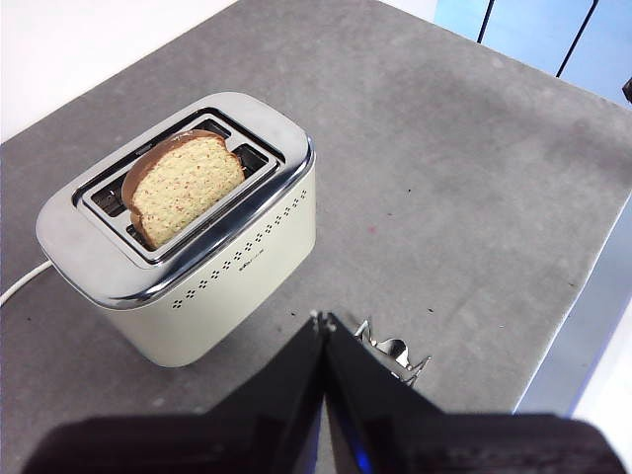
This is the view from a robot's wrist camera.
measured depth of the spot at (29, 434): 46.6 centimeters
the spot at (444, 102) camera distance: 74.8 centimeters
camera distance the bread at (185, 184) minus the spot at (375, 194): -25.8 centimeters
